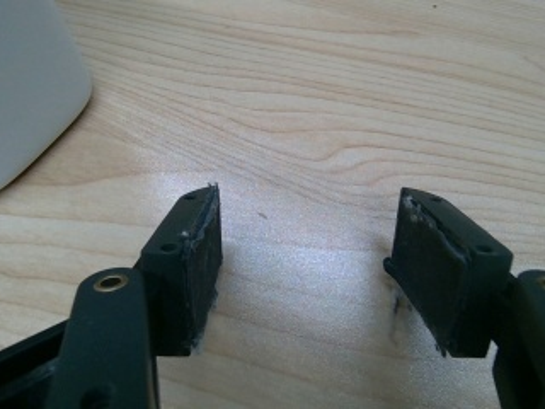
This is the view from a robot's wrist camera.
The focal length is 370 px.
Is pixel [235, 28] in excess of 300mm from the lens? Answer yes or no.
No
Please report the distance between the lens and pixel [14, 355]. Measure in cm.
Around 6.1cm
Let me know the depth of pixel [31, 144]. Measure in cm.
Around 11.8cm
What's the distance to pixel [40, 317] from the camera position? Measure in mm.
Around 101mm
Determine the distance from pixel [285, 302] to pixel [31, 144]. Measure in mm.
Around 93mm
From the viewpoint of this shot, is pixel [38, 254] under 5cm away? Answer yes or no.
No
